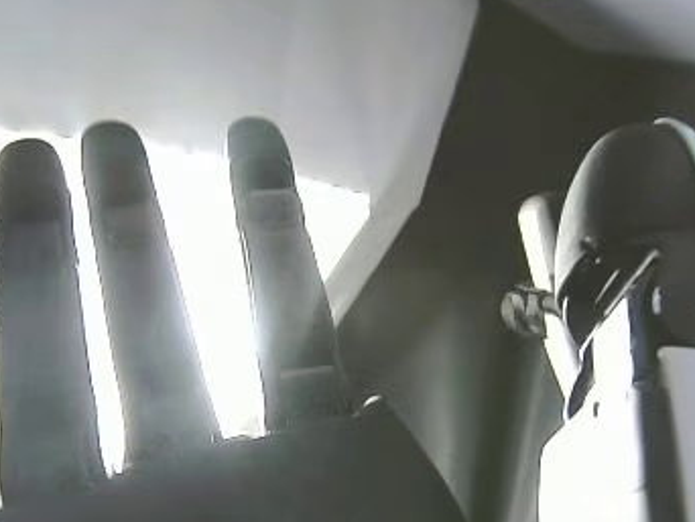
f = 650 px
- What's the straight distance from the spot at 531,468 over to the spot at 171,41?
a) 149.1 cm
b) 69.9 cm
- b)
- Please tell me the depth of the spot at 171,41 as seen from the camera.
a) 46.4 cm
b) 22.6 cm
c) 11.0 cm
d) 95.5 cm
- a)
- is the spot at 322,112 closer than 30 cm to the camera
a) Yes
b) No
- b)
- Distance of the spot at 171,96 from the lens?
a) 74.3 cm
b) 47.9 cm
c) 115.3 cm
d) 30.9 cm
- b)
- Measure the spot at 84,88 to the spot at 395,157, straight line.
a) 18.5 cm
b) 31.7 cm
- b)
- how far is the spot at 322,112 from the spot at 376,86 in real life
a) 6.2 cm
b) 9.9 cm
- a)
